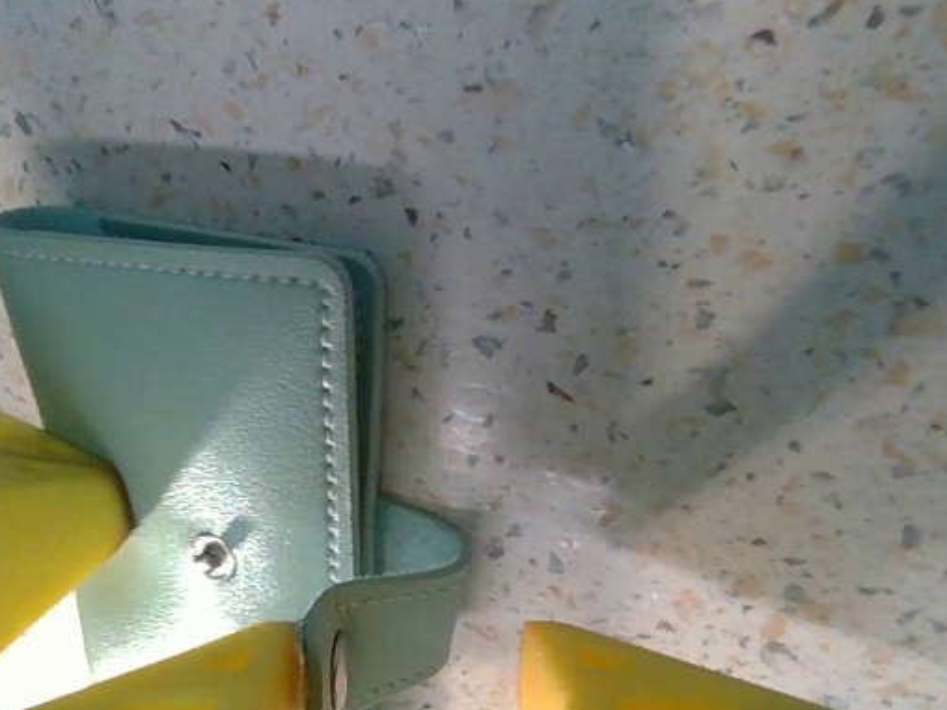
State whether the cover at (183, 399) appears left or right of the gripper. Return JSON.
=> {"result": "left"}
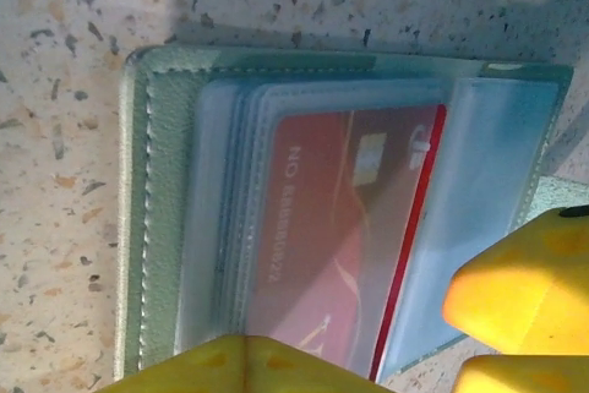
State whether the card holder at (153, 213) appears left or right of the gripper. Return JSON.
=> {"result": "left"}
